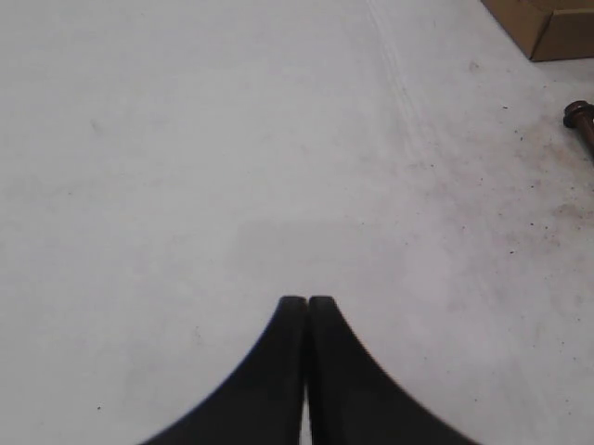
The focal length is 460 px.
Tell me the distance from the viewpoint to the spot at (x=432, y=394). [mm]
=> roughly 192 millimetres
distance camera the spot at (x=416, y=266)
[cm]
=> roughly 23.5 centimetres
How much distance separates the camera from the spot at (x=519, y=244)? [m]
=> roughly 0.243 metres
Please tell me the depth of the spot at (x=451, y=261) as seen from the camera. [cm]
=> roughly 23.6 centimetres
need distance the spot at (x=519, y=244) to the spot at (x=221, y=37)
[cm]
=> roughly 28.6 centimetres
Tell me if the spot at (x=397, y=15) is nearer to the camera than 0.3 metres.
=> no
